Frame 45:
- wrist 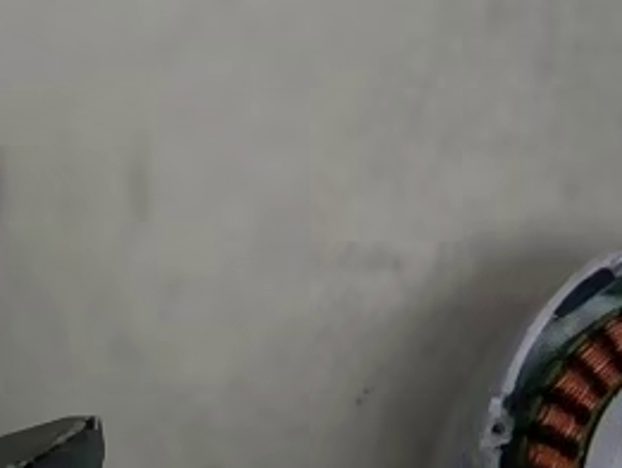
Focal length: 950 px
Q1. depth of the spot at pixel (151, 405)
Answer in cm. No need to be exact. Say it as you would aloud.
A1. Fourteen centimetres.

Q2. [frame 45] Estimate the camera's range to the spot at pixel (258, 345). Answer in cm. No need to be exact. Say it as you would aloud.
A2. Fourteen centimetres.

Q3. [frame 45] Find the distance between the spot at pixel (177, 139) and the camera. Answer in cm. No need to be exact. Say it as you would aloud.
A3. Sixteen centimetres.

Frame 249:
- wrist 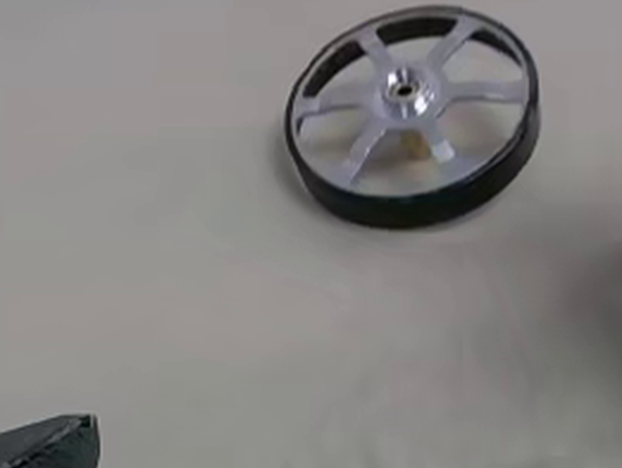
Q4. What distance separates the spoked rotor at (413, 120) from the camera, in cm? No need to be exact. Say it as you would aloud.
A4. Twenty-eight centimetres.

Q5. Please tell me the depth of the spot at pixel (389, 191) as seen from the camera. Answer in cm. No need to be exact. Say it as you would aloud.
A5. Twenty-seven centimetres.

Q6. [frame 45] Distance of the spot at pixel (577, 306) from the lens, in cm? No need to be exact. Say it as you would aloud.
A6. Fourteen centimetres.

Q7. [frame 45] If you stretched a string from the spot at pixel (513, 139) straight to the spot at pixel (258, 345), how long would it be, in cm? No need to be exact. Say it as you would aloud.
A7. Seven centimetres.

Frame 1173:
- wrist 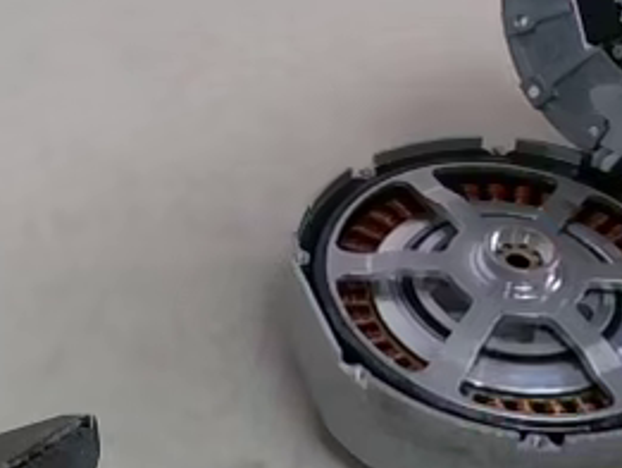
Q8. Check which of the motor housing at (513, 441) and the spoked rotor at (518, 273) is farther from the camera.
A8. The spoked rotor.

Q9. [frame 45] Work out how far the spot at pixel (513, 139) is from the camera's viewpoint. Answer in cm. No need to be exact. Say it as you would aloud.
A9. Eighteen centimetres.

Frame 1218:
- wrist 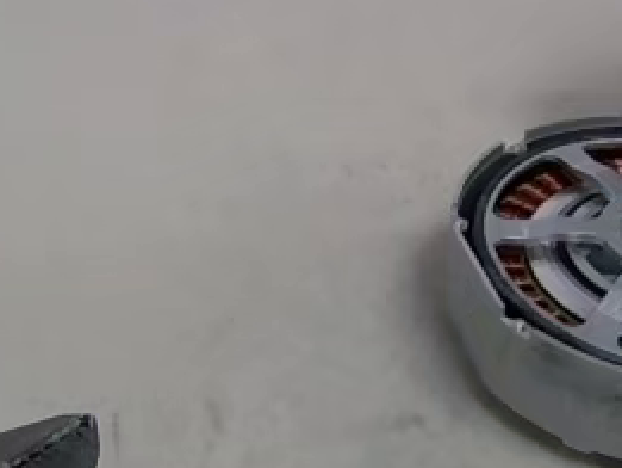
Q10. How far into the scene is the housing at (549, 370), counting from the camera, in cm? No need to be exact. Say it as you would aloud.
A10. Seventeen centimetres.

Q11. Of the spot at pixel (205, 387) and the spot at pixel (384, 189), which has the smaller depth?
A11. The spot at pixel (205, 387).

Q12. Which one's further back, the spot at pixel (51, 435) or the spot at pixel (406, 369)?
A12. The spot at pixel (406, 369).

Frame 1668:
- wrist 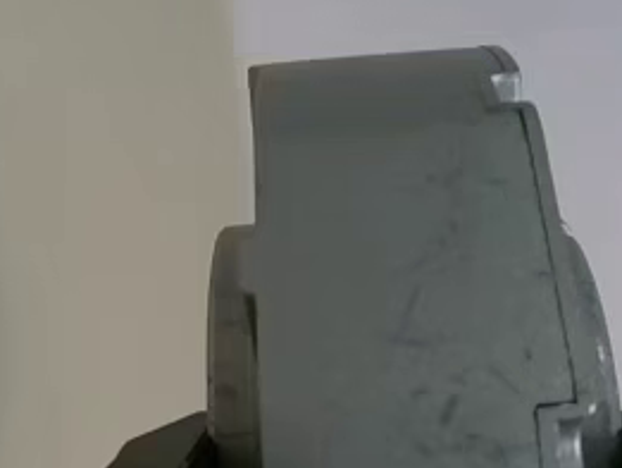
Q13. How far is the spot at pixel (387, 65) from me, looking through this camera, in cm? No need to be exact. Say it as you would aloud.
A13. Eleven centimetres.

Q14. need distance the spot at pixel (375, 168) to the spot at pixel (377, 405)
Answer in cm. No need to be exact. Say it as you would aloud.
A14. Three centimetres.

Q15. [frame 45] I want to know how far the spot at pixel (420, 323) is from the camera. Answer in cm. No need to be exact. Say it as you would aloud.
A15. Fifteen centimetres.

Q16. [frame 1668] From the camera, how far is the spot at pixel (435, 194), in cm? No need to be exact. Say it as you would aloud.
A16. Nine centimetres.

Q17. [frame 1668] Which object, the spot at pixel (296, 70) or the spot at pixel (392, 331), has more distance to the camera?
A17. The spot at pixel (296, 70).

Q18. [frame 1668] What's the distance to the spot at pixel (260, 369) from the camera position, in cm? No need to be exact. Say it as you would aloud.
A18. Eight centimetres.

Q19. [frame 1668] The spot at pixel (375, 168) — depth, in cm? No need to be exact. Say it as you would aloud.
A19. Ten centimetres.

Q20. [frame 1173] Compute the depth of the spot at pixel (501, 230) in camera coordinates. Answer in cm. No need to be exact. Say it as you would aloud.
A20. Eighteen centimetres.

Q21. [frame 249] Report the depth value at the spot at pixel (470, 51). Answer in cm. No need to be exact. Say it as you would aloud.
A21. Thirty-one centimetres.

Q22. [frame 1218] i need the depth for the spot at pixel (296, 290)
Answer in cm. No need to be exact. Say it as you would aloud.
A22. Twenty-two centimetres.

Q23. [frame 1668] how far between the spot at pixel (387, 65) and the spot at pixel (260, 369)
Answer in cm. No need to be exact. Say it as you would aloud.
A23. Four centimetres.

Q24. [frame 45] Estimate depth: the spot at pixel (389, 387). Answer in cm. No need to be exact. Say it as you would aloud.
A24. Fifteen centimetres.

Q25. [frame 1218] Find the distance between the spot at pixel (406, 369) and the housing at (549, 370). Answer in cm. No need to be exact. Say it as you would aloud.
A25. Four centimetres.

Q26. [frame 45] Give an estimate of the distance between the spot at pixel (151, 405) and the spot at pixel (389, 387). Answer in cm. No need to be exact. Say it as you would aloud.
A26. Four centimetres.

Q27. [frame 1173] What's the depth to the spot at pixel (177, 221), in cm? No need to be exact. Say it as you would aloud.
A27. Twenty-two centimetres.

